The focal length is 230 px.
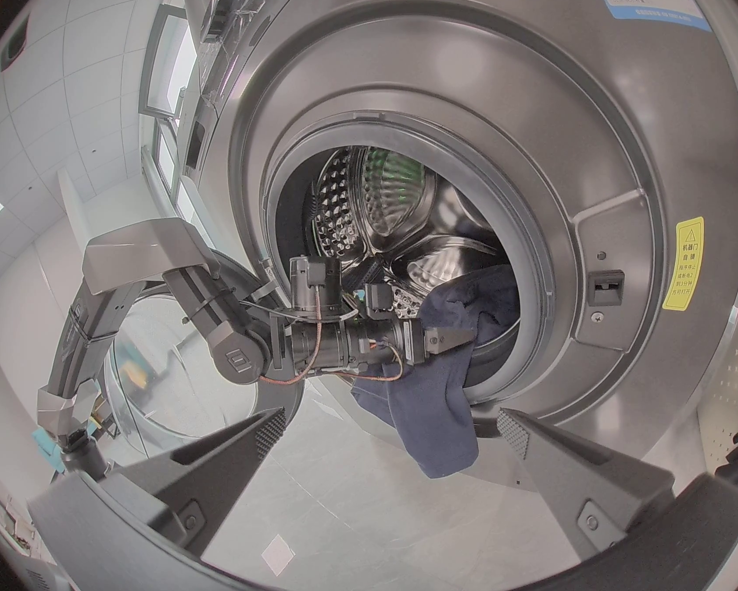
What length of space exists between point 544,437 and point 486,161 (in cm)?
12.7

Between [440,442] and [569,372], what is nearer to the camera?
[569,372]

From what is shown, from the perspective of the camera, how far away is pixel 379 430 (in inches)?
19.97

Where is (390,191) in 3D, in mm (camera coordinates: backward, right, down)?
(-472, 46, -228)

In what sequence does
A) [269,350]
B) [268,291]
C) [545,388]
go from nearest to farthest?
[545,388], [269,350], [268,291]

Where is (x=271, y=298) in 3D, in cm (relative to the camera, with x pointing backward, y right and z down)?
(-35.1, -15.5, 0.5)

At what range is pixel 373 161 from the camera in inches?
17.86

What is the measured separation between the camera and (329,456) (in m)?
0.58

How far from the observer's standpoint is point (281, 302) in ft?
1.20

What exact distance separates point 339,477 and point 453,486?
0.30m

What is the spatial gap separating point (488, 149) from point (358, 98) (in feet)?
0.29

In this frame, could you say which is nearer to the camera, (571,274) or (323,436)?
(571,274)

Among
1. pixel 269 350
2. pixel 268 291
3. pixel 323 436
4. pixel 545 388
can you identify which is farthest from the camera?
pixel 323 436

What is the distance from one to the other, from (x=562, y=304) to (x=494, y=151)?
0.335ft

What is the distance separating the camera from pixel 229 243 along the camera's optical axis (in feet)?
1.21

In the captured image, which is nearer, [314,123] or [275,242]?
[314,123]

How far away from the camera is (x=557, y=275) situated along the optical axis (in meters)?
0.11

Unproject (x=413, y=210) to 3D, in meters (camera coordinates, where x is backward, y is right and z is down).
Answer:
(-0.456, 0.093, -0.180)

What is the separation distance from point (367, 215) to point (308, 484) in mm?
749

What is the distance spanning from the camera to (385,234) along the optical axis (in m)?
0.55

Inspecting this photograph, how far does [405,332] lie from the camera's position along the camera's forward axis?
0.24 metres

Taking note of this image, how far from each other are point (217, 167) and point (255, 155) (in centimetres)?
9.4

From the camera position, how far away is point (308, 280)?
20.7 cm
